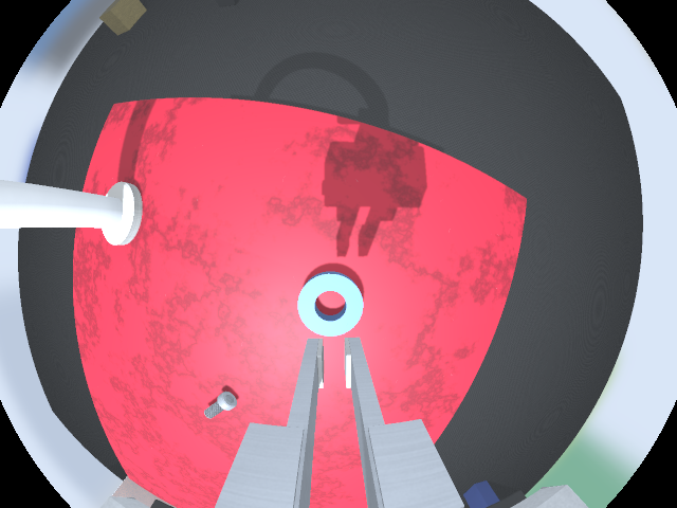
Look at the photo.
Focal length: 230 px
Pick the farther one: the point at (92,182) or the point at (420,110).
point at (420,110)

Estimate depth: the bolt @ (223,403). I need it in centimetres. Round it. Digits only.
22

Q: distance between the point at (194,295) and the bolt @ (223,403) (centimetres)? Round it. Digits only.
14

